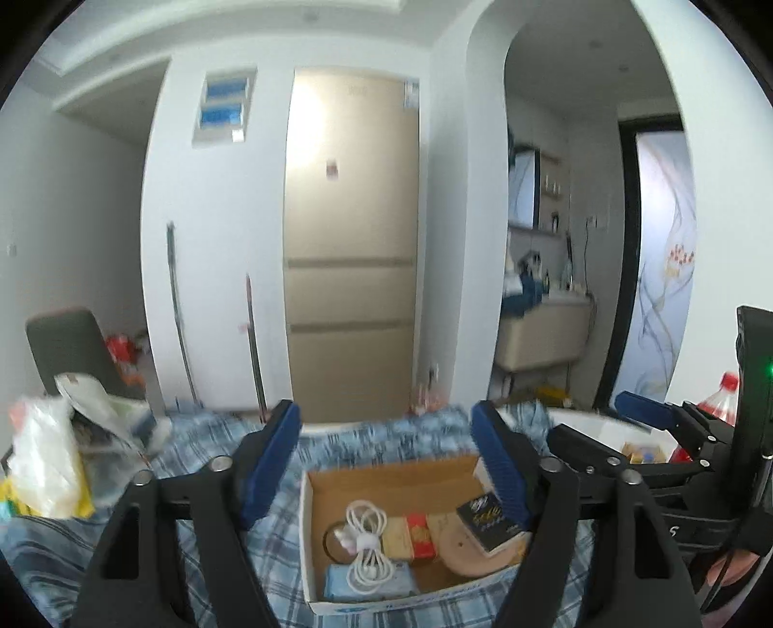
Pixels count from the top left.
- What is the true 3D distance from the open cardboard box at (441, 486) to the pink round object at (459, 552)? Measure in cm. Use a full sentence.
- The segment joining the open cardboard box at (441, 486) and the pink round object at (459, 552) has a length of 13.9 centimeters.
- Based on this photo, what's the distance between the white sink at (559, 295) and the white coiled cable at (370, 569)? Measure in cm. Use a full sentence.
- The white coiled cable at (370, 569) lies at a distance from the white sink at (559, 295) of about 177.4 centimeters.
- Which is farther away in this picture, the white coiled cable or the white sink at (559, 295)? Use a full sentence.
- Between the white coiled cable and the white sink at (559, 295), the object deeper in the scene is the white sink.
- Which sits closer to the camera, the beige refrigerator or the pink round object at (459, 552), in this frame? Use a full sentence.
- Of the beige refrigerator and the pink round object at (459, 552), the camera is closer to the pink round object.
